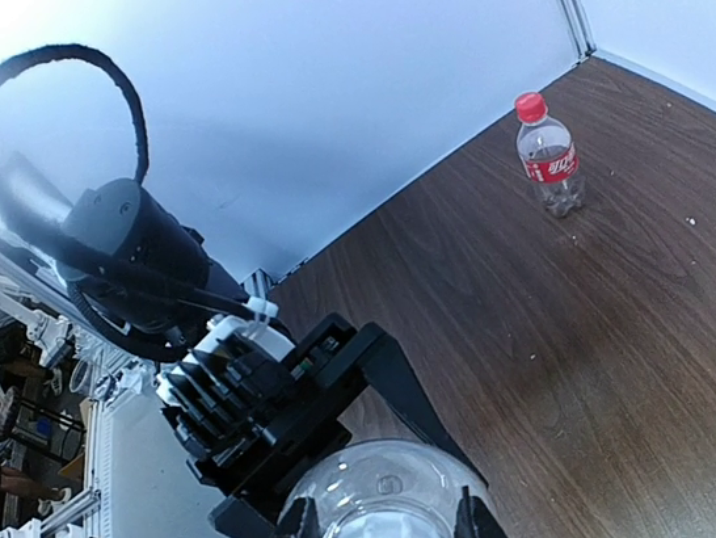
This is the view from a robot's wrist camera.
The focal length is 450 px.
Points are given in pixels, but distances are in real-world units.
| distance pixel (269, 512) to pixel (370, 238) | 20.7 inches |
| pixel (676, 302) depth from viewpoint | 14.1 inches |
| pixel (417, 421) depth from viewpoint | 6.8 inches |
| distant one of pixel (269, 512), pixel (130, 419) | Pixel (130, 419) |
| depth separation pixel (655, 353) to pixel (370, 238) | 12.7 inches |
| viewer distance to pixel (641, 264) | 15.9 inches |
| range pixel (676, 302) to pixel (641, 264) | 2.3 inches |
